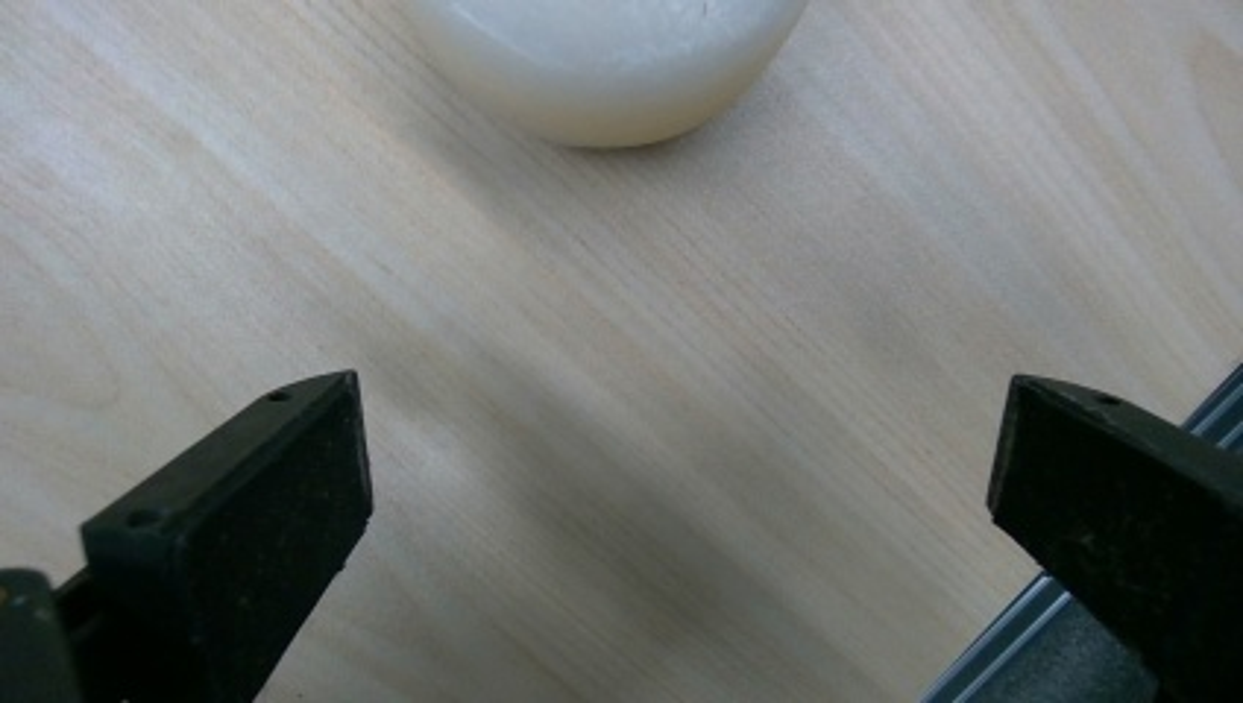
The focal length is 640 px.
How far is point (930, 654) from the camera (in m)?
0.143
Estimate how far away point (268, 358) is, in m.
0.120
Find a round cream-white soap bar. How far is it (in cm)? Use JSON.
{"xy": [605, 71], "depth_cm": 8.3}
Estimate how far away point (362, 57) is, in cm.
11.4
